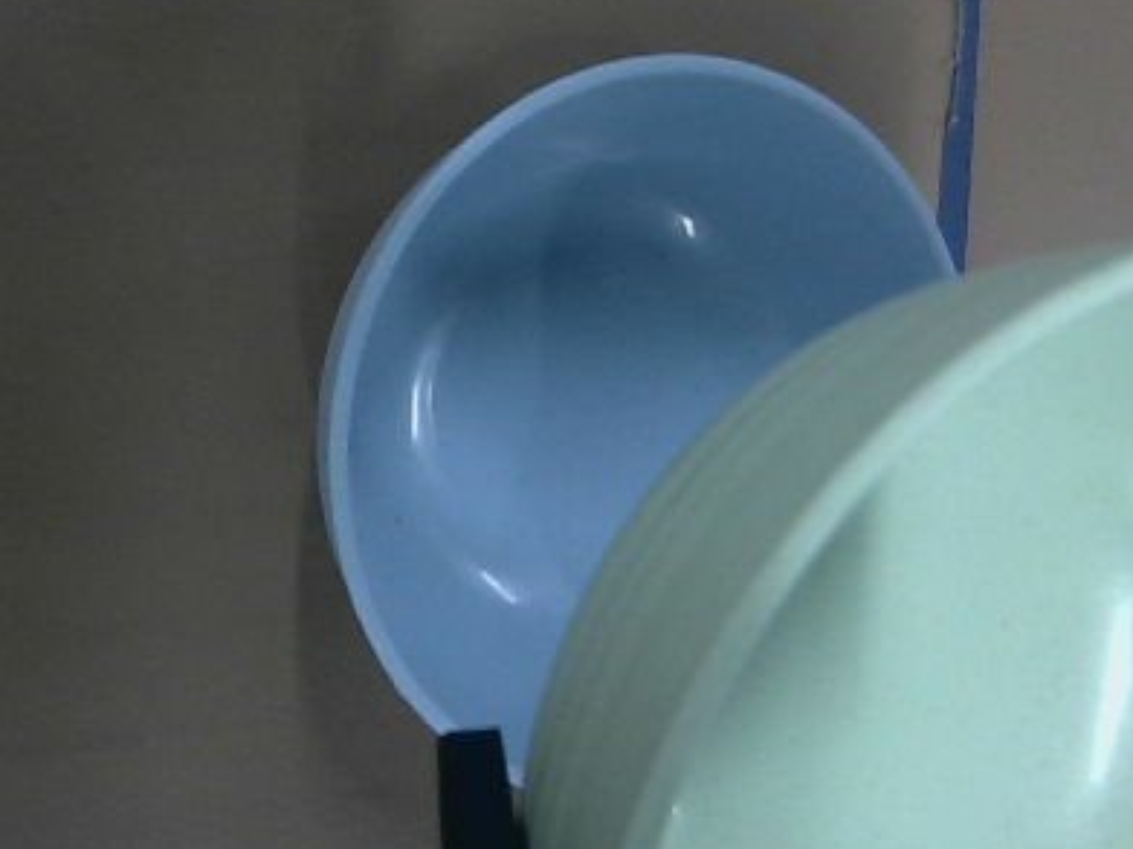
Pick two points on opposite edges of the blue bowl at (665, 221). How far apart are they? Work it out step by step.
True span ≈ 12.5 cm
Opposite edges: (357, 611), (805, 87)
Span in the image = √((805 - 357)² + (611 - 87)²) = 689 px
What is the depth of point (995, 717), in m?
0.194
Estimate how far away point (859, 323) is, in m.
0.155
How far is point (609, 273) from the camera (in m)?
0.279
